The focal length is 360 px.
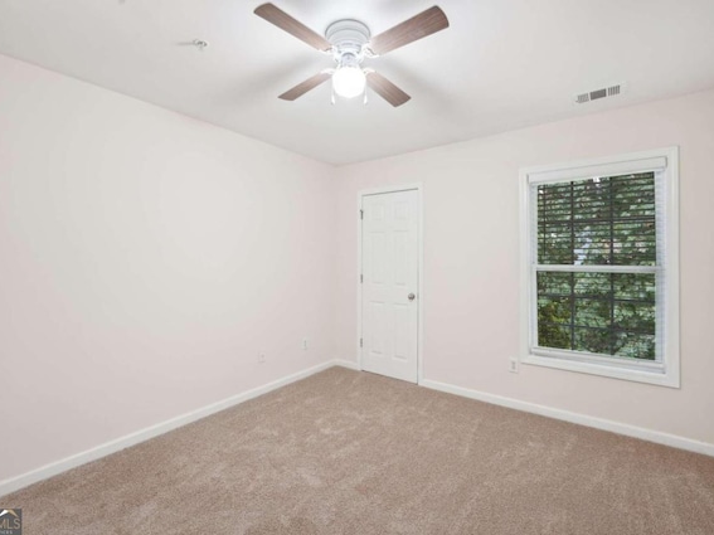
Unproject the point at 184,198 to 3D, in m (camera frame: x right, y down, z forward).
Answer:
(-1.44, -0.57, 2.94)

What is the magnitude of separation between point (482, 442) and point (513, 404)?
0.80 metres

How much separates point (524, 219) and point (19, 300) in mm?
3773

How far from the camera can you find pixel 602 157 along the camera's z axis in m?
2.91

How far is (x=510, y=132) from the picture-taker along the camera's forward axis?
3.34 metres

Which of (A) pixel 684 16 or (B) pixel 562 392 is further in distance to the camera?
(B) pixel 562 392

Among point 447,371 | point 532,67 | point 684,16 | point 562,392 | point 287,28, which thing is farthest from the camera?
point 447,371

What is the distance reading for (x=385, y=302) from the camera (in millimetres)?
4208

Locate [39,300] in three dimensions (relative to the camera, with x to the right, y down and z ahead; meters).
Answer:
(-1.97, 0.20, 2.17)

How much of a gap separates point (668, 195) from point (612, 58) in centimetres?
118

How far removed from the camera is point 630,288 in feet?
9.79

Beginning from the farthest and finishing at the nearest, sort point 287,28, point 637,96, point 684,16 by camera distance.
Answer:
point 637,96, point 684,16, point 287,28

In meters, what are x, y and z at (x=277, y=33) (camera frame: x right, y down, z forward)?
(-0.42, -1.23, 1.87)

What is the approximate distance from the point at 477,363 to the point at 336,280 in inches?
76.5

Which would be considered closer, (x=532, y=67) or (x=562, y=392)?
(x=532, y=67)

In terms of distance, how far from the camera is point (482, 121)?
10.1 feet

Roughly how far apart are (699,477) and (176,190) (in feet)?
13.5

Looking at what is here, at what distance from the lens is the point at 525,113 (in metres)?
2.93

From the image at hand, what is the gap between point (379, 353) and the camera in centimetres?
424

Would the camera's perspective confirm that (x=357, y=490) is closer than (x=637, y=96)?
Yes

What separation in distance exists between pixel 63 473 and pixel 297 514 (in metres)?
1.57

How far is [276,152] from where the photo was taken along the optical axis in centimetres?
377

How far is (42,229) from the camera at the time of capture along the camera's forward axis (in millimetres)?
2178
